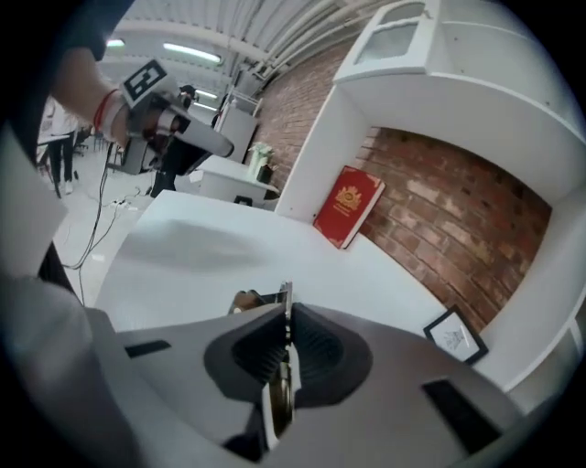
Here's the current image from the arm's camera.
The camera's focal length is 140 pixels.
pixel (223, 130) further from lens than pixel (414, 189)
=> yes
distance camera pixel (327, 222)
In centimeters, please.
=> 52.4 cm
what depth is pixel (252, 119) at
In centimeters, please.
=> 175.5 cm
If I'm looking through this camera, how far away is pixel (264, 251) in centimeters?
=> 28.2 cm
